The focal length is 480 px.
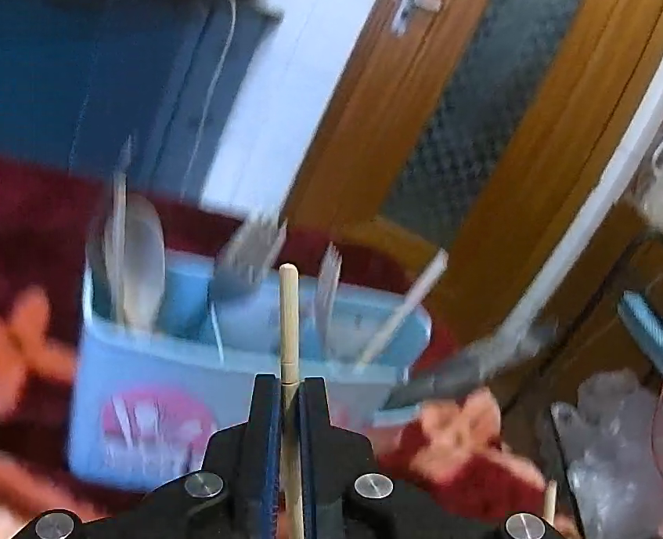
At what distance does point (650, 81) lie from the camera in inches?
46.43

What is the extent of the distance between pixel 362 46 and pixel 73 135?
2.857 feet

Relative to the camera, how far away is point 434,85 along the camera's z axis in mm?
1312

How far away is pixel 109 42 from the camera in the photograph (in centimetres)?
76.9

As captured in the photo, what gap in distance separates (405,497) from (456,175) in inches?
56.75

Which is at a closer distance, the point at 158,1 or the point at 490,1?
the point at 158,1

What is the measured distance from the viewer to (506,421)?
0.741 metres

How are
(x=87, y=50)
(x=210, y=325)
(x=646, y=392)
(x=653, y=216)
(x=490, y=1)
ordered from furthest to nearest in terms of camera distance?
(x=490, y=1) → (x=653, y=216) → (x=87, y=50) → (x=646, y=392) → (x=210, y=325)

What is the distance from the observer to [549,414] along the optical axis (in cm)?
59.5

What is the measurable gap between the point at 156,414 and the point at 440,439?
0.863 ft

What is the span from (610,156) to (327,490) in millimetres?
1560

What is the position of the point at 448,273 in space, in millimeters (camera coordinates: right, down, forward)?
(385, 12, 1557)

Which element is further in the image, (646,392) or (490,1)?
(490,1)

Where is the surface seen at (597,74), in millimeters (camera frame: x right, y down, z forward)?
(814, -579, 1215)

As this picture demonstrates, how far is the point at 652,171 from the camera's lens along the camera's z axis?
108.6cm

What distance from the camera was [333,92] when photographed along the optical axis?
1.416 metres

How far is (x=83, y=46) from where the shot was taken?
708 mm

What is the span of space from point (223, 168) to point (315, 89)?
1.415 ft

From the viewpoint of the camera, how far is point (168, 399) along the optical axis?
191mm

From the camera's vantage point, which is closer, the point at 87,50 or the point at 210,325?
the point at 210,325

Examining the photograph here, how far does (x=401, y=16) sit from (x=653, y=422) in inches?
46.96

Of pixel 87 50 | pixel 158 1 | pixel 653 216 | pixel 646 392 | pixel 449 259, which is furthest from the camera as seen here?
pixel 449 259

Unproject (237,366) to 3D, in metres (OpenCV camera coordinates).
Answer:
(-0.037, 0.039, 0.189)
